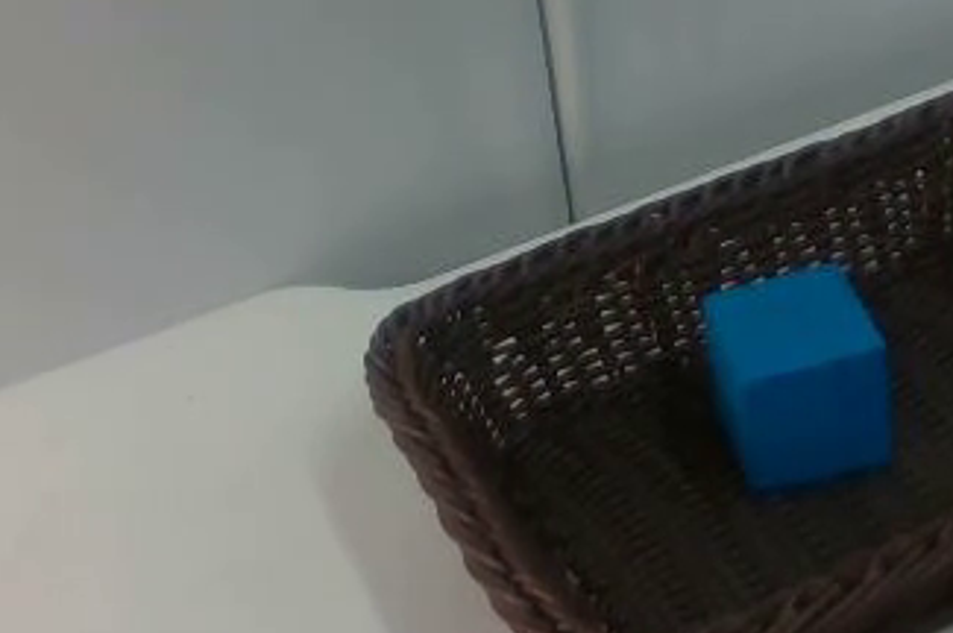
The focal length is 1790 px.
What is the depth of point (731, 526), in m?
0.592
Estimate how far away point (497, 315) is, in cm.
61.4
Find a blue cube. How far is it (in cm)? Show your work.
Location: (799, 350)
Edges: (778, 276), (825, 479)
Size in the image = √((825 - 778)² + (479 - 276)²) = 208 px
Actual size ≈ 6.9 cm
Distance from the camera = focal length · actual size / size in the image = 1790 · 6.9 / 208 = 59.4 cm
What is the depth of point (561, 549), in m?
0.591
